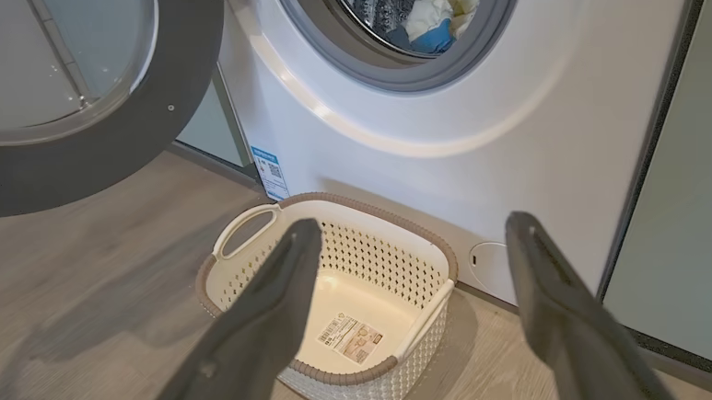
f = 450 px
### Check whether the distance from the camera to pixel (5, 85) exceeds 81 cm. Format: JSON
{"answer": false}

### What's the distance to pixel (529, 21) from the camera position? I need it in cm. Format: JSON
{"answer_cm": 37.4}

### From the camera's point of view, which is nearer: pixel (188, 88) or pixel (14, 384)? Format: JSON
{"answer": "pixel (188, 88)"}

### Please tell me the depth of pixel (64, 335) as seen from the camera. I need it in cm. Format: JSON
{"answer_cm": 73.2}

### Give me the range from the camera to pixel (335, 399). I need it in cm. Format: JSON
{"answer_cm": 48.3}

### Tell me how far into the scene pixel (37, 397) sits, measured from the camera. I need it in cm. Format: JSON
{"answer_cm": 65.7}

